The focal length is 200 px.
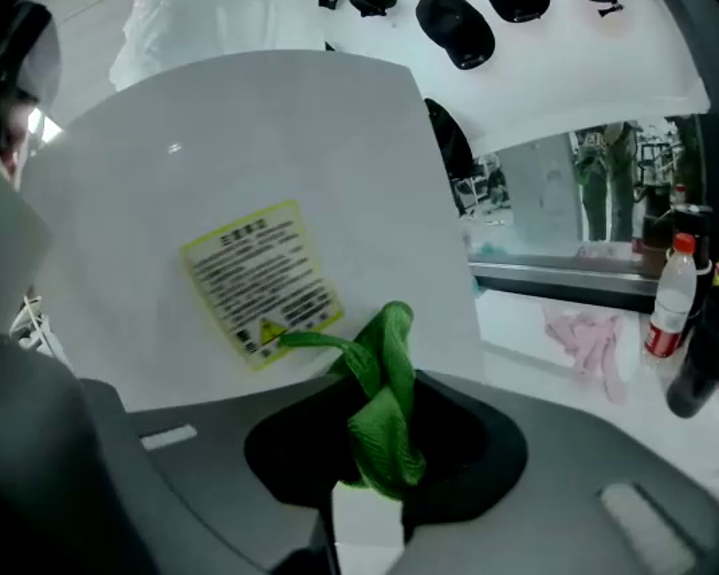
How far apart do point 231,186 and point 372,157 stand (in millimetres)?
78

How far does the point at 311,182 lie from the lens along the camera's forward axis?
0.309ft

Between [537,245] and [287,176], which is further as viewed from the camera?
[537,245]

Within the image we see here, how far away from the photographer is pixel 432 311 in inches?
5.78

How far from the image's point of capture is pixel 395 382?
0.09 m

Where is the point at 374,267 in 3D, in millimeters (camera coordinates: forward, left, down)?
(119, -9, -12)

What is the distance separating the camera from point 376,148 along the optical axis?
10.7cm

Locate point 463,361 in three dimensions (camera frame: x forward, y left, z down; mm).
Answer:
(171, -97, 72)

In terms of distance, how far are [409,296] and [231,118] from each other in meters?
0.14

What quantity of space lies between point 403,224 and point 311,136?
75 millimetres

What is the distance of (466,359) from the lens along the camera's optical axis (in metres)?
0.17

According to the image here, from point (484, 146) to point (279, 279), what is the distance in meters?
0.59

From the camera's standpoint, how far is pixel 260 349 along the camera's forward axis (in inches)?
3.72

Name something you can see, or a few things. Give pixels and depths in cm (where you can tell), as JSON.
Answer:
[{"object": "white panel", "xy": [157, 201]}, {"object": "yellow label", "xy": [263, 282], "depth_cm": 9.1}, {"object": "cloth", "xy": [386, 345]}]

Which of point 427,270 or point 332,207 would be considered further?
point 427,270

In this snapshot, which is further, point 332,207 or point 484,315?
point 484,315

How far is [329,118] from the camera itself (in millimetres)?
91

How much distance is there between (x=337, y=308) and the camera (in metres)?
0.11
